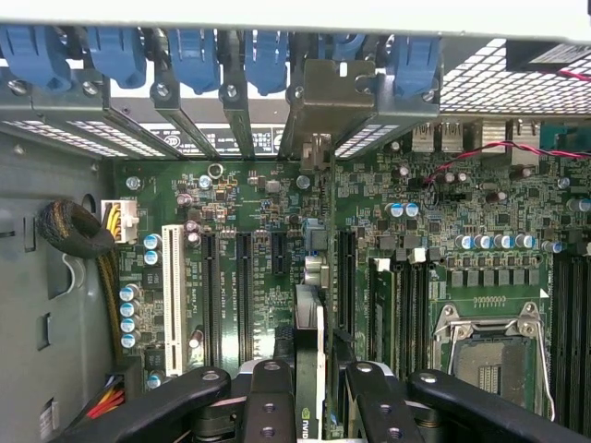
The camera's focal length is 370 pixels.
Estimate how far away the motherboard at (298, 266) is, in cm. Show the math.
Physical span ≈ 28.8 cm
Endpoints: (119, 252), (573, 288)
Span in the image = √((573 − 119)² + (288 − 252)²) = 455 px
Distance = focal length × physical span ÷ span in the image = 370 × 28.8 ÷ 455 = 23.4 cm
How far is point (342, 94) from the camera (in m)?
0.109
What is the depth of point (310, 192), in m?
0.222
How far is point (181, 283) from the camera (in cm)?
21.0
